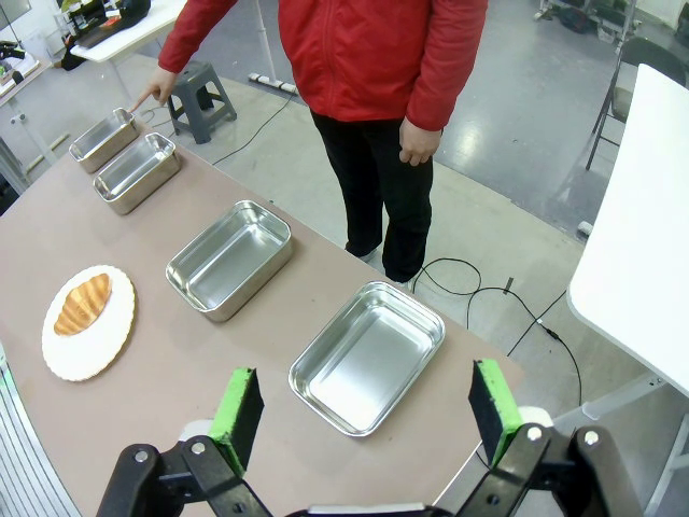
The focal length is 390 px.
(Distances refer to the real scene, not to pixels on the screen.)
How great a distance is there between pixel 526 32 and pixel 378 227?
273.9cm

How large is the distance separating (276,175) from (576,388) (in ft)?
5.693

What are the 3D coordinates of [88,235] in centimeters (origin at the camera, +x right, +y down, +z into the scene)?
(-53.8, -6.5, 69.3)

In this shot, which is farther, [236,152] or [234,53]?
[234,53]

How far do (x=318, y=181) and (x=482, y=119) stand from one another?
42.02 inches

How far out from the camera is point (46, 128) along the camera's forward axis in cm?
257.0

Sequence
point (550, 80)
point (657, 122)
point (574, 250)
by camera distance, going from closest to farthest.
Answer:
point (657, 122) → point (574, 250) → point (550, 80)

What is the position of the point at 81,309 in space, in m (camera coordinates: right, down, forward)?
(-0.445, 0.073, 0.549)

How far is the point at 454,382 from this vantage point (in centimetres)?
48.2

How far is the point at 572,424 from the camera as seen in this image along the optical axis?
877 mm

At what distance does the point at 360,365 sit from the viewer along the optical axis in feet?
1.650

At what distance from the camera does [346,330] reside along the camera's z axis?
1.671 ft

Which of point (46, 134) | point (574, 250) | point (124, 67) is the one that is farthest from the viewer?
point (124, 67)

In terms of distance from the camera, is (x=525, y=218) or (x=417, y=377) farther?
(x=525, y=218)

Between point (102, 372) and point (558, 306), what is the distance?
5.122ft

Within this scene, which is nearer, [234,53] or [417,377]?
[417,377]

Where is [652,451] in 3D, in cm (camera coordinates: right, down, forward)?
(119.0, 71.8, 103.9)

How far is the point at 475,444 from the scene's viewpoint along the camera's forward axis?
43.6 cm

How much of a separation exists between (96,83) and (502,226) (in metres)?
3.657

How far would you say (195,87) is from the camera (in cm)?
200.4

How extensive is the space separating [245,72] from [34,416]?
282.0 centimetres

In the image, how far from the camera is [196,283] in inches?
23.42

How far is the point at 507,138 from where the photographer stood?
200.5cm
